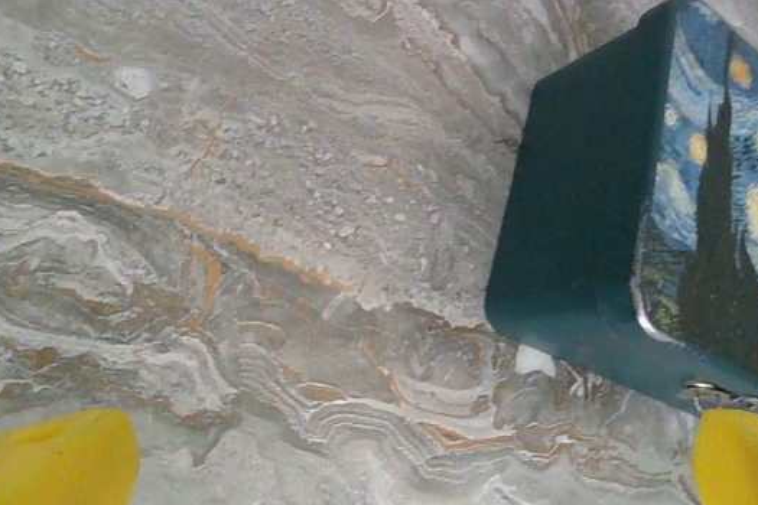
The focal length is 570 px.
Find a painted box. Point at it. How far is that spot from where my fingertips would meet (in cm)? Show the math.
Where the fingertips would meet: at (413, 441), depth ~ 9.3 cm
Painted box: at (588, 201), depth ~ 19.3 cm
Ahead = object depth - fingertip depth = 19.3 - 9.3 = 10.0 cm
Right of the fingertips ~ 6.1 cm
Down from the fingertips ~ -4.4 cm
Distance = sqrt(ahead**2 + right**2 + down**2) = sqrt(10.0**2 + 6.1**2 + (-4.4)**2) = 12.5 cm
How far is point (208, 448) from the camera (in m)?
0.166
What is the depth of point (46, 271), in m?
0.154
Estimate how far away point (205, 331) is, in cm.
17.2
